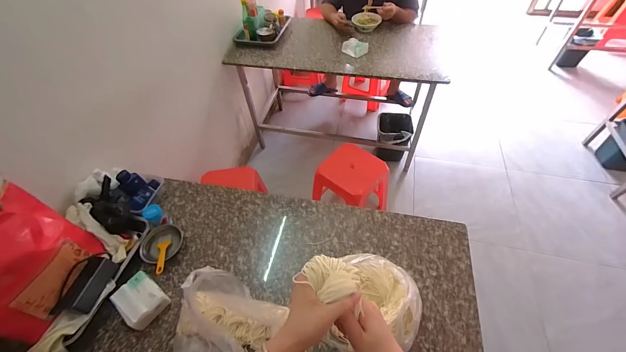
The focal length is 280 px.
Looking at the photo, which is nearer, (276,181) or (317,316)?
(317,316)

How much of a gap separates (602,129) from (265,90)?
233.5cm

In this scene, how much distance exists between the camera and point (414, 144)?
1702mm

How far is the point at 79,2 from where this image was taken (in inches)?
28.20

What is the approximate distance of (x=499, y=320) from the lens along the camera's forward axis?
4.278ft

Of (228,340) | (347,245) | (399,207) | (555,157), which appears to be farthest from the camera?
(555,157)

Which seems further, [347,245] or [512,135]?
[512,135]

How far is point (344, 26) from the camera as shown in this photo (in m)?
1.543

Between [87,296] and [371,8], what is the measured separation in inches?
71.36

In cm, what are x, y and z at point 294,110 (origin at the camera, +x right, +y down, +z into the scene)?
(-15.8, -55.5, 234.3)

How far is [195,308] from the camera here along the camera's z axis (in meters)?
0.673

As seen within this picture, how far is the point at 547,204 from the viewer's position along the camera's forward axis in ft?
5.405

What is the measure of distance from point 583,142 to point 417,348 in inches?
86.33

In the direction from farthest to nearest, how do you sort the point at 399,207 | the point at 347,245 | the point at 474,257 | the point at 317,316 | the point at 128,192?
the point at 399,207
the point at 474,257
the point at 128,192
the point at 347,245
the point at 317,316

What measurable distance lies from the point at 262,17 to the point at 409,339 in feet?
5.430

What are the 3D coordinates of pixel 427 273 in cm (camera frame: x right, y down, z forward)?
(31.0, 26.6, 74.8)

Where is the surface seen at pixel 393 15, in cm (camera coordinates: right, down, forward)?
(45.2, -90.1, 154.8)

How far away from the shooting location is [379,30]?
1.621 metres

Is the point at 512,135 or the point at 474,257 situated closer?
the point at 474,257

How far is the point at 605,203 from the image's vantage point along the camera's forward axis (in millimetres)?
1611

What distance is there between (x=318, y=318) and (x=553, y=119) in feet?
8.897

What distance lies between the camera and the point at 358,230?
83.6cm

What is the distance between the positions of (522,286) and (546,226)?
1.524ft
